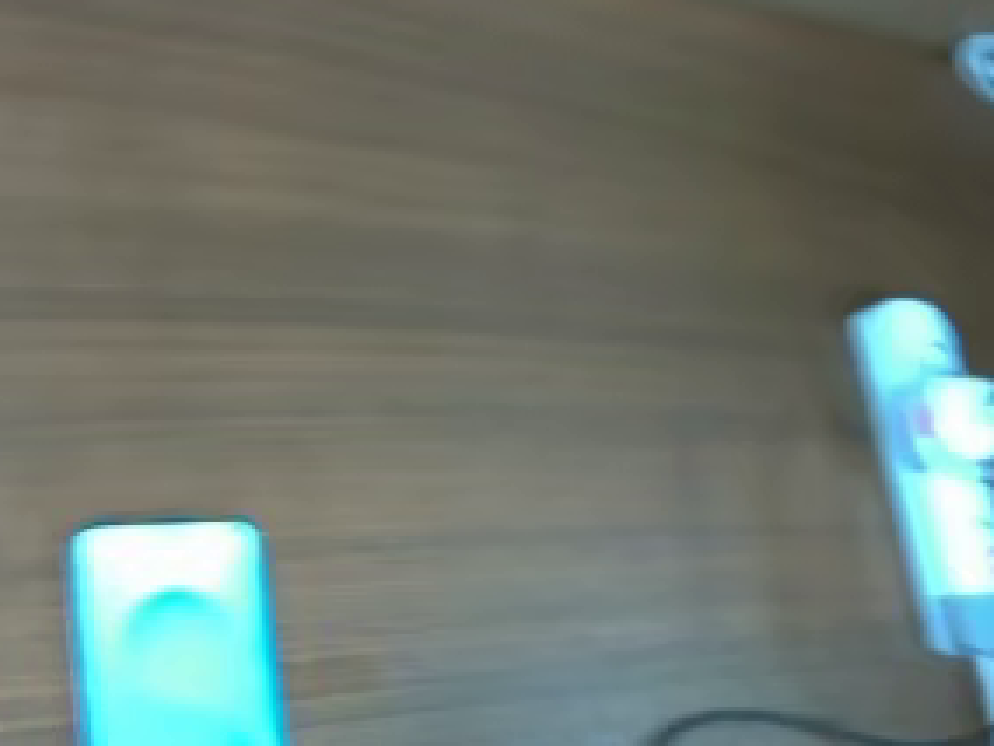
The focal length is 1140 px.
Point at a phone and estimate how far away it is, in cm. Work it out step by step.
Location: (169, 586)
Endpoints: (81, 736), (286, 711)
Size in pixels = √((286 - 81)² + (736 - 711)²) = 207 px
Physical size ≈ 7.4 cm
Depth = focal length · physical size / size in pixels = 1140 · 7.4 / 207 = 40.8 cm
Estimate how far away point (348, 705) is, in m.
0.448
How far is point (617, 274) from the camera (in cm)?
58.7
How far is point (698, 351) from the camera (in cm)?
59.8
